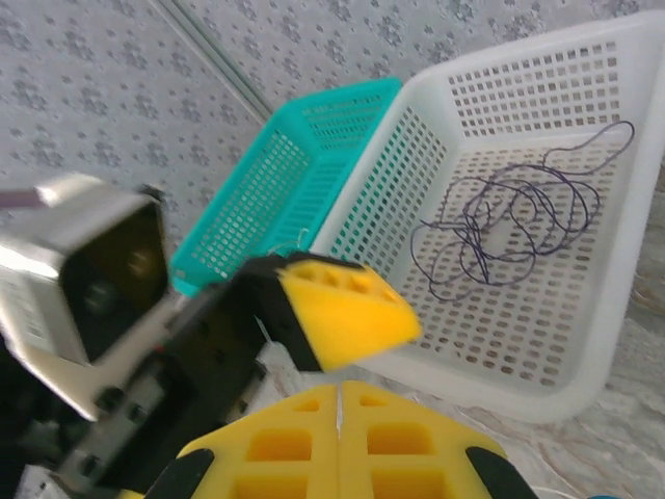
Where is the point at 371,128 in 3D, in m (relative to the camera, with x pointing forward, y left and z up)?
(0.471, -0.044, 0.141)

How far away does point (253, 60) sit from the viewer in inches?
31.47

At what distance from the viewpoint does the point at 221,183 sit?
853 mm

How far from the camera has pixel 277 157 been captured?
66.8 cm

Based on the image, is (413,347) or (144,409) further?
(413,347)

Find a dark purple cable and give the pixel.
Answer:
(508, 222)

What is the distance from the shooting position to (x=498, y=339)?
35.2 cm

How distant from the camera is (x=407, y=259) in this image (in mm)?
460

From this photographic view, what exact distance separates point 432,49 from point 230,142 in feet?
1.489

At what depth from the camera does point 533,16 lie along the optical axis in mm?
509

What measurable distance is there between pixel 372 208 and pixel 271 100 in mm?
554

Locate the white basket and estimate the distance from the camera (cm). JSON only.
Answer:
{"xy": [581, 94], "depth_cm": 39.8}

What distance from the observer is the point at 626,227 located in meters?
0.242

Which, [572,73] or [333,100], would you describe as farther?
[333,100]

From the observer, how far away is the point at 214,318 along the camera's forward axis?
172 millimetres

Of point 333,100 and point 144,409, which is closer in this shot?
point 144,409

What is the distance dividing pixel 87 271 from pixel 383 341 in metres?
0.118

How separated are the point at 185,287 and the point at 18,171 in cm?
34.2

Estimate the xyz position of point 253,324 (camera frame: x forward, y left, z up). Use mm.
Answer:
(195, 39, -36)
